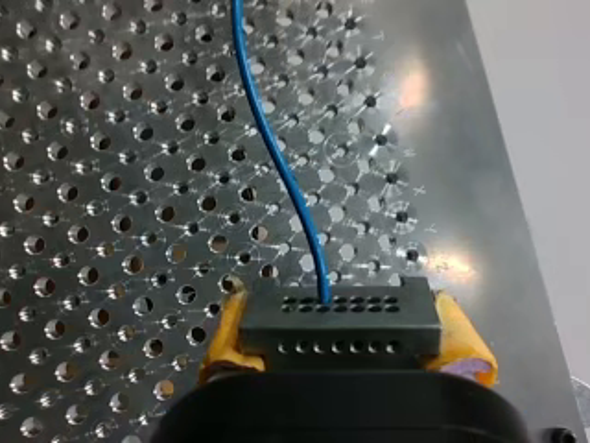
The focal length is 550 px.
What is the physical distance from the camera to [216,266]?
0.874ft

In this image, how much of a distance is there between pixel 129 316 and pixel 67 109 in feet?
0.33

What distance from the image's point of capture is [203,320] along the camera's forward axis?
0.26 meters

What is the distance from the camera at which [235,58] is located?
27.5 cm

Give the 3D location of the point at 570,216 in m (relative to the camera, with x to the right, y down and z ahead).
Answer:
(0.144, -0.002, 0.284)

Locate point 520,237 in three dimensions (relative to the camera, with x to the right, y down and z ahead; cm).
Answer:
(11.4, 0.8, 27.4)

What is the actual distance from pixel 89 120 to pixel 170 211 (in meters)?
0.06

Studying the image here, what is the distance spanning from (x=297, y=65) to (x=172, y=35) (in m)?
0.06

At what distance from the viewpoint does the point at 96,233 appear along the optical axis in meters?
0.27

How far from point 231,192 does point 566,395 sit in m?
0.19

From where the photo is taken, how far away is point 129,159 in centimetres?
27.2

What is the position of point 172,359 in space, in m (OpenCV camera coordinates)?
(-0.057, 0.064, 0.262)

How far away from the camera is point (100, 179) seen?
26.8cm

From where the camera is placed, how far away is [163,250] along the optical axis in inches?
10.47

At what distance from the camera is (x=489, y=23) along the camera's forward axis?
28.5cm

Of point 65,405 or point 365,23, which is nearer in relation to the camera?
point 65,405

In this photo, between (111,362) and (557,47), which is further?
(557,47)

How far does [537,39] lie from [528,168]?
0.221 feet

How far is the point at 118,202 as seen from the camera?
26.7 cm

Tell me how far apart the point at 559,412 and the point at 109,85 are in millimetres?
270
